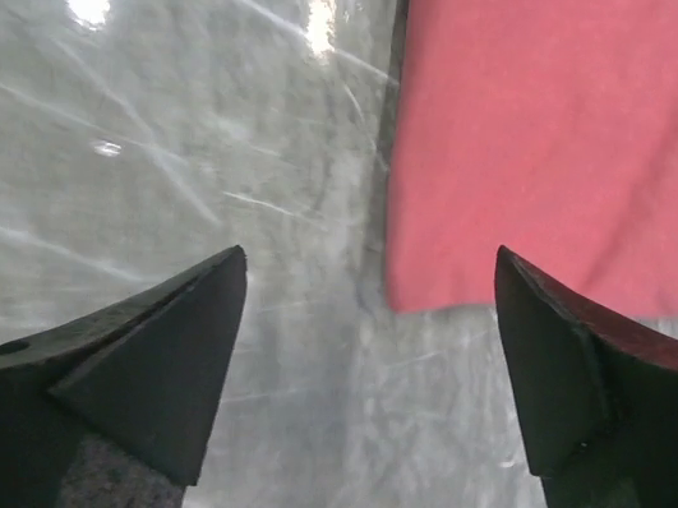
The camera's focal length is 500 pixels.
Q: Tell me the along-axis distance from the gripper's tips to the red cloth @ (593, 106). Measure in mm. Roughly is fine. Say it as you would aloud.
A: one hundred twenty millimetres
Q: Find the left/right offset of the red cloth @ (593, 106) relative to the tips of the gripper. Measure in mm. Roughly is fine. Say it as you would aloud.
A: right: one hundred eleven millimetres
